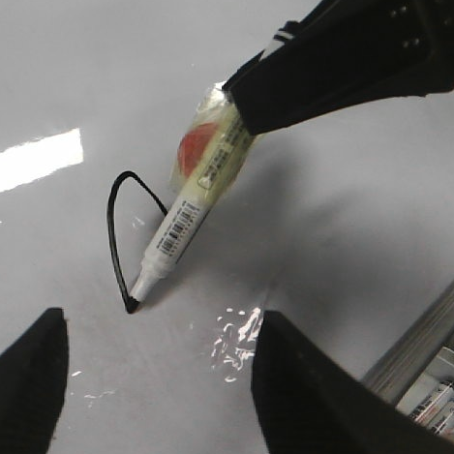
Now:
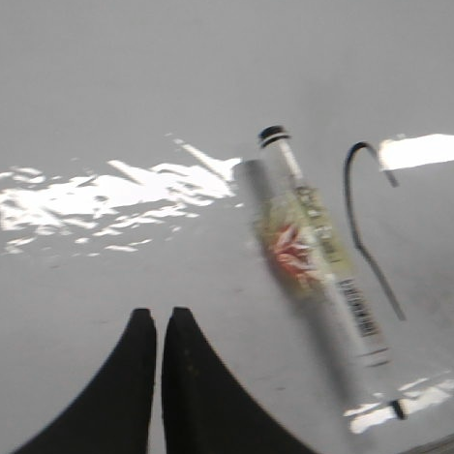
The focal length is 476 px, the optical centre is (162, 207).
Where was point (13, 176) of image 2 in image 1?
out of view
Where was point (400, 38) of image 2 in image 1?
[150, 37]
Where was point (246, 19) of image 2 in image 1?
out of view
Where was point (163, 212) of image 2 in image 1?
out of view
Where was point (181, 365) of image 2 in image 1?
on the gripper
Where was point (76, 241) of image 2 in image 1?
out of view
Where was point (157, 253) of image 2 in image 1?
out of view
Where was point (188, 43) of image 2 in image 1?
out of view
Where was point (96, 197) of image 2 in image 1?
out of view
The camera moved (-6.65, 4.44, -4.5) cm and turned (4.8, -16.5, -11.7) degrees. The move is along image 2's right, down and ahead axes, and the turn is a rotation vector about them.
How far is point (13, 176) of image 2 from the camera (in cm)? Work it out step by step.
Same point in image 1: out of view, so can't triangulate
Depth ≈ 21.8 cm
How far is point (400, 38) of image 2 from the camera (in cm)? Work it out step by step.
Same point in image 1: (150, 37)
Lens distortion: small
Without the rotation = (150, 37) rotated by (-4.8, 16.5, 11.7) degrees = (320, 90)
Parallax in x = 320 − 400 = -80 px
Pixels from centre = 320 − 162 = 158 px
Depth = (focal length × move right − pixels from centre × move ahead) / parallax = (476 × (-6.65) − 158 × (-4.5)) / (-80) = (-3165.4 − (-711)) / (-80) = -2454.4 / (-80) = 30.7 cm
